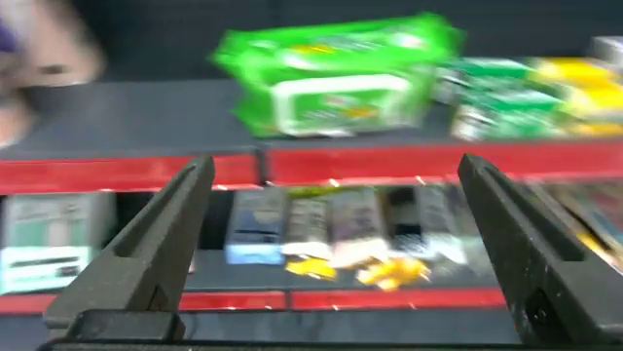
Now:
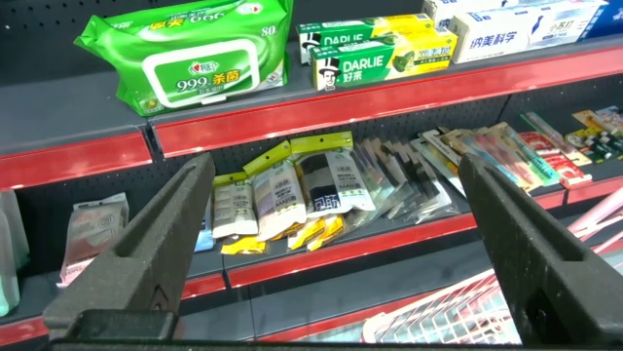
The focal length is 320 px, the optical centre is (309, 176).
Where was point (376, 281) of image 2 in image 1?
[435, 326]
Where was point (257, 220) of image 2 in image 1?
[330, 245]
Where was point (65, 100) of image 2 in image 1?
[180, 106]
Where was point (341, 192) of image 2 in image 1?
[426, 233]
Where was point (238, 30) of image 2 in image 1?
[387, 65]
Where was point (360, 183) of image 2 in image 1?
[449, 227]
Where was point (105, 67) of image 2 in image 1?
[219, 74]
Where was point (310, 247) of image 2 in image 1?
[382, 285]
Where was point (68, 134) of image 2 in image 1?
[181, 145]
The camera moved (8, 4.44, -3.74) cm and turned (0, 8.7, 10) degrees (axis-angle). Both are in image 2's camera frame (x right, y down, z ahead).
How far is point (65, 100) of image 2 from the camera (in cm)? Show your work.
Same point in image 1: (180, 106)
Lens distortion: small
Corrected for the turn = (180, 106) rotated by (0, -8.7, -10) degrees = (108, 130)
Disparity in x = 108 − 65 = 43 px
Pixels from centre = 108 − 309 = -201 px
Depth = (focal length × move right − pixels from centre × move ahead) ÷ disparity = (320 × 8 − (-201) × (-3.74)) ÷ 43 = (2560 − 751.74) ÷ 43 = 1808.26 ÷ 43 = 42.1 cm
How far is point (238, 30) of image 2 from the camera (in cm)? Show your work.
Same point in image 1: (387, 65)
Lens distortion: small
Corrected for the turn = (387, 65) rotated by (0, -8.7, -10) degrees = (317, 60)
Disparity in x = 317 − 238 = 79 px
Pixels from centre = 317 − 309 = 8 px
Depth = (focal length × move right − pixels from centre × move ahead) ÷ disparity = (320 × 8 − 8 × (-3.74)) ÷ 79 = (2560 − (-29.92)) ÷ 79 = 2589.92 ÷ 79 = 32.8 cm
